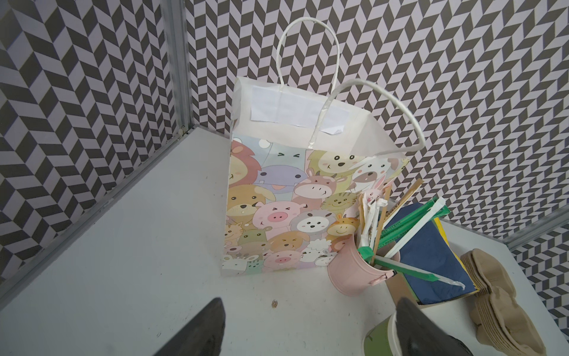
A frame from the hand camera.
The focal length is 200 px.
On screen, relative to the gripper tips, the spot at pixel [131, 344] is lower.
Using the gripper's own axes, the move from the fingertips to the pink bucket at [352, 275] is 8.8 centimetres right, 19.1 centimetres down and 18.7 centimetres forward.
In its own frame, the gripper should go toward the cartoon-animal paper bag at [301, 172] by 0.0 centimetres left and 1.0 centimetres up.
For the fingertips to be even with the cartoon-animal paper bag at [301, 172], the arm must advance 13.2 centimetres.
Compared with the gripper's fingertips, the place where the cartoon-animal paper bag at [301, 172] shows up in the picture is higher.
